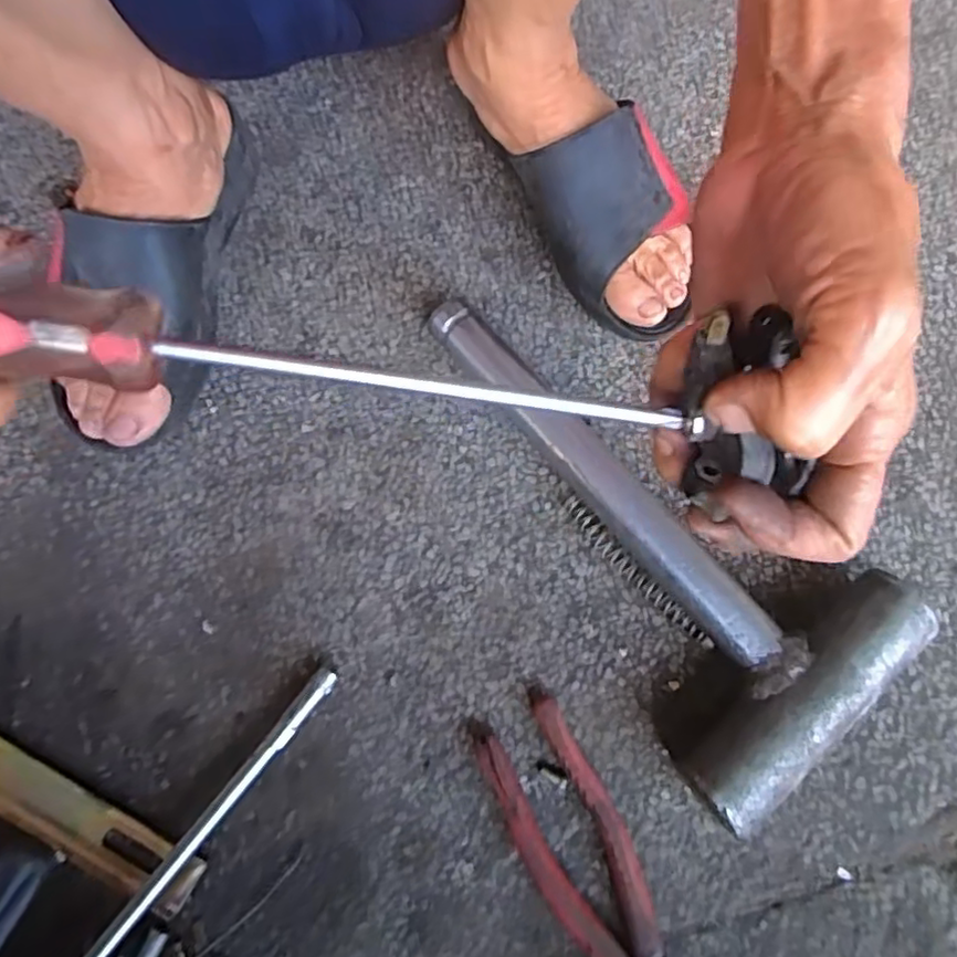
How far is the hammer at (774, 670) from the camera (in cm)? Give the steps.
Edge pixels: (428, 320), (860, 722)
Actual size across the view: about 32.3 cm
Size in the image = sqrt((860 - 428)^2 + (722 - 320)^2) = 590 px
Focal length: about 700 px
Depth = focal length * actual size / size in the image = 700 * 32.3 / 590 = 38.3 cm
